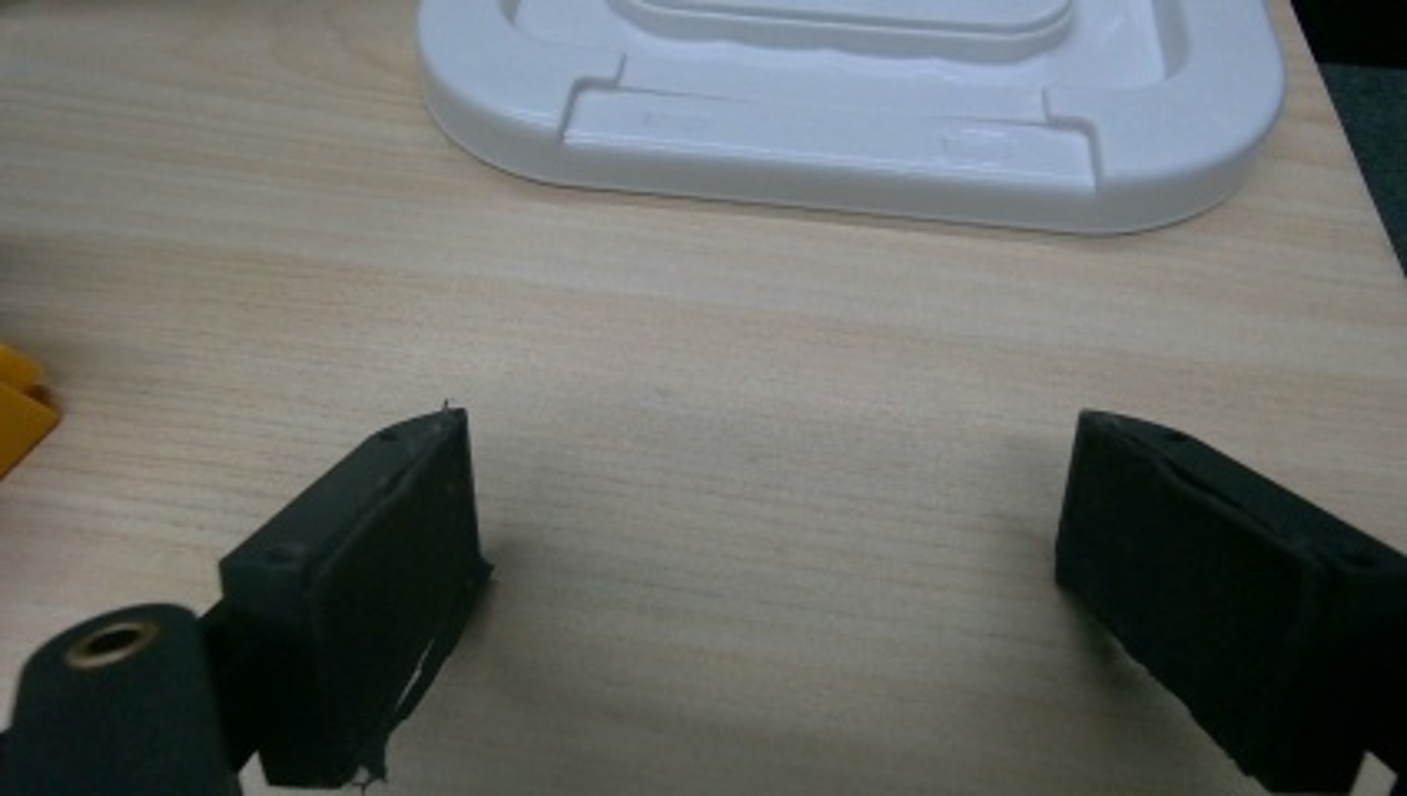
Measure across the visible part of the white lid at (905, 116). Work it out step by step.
Real size ≈ 15.1 cm
Edge pixels: (436, 116), (1275, 116)
Size in the image = 1275 - 436 = 839 px
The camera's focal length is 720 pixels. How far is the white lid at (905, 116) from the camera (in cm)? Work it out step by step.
Distance = focal length · real size / size in the image = 720 · 15.1 / 839 = 13.0 cm
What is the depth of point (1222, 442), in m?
0.11
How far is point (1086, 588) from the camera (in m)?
0.09
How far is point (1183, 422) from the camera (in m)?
0.11
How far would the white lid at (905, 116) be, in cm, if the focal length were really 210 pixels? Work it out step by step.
Distance = focal length · real size / size in the image = 210 · 15.1 / 839 = 3.8 cm
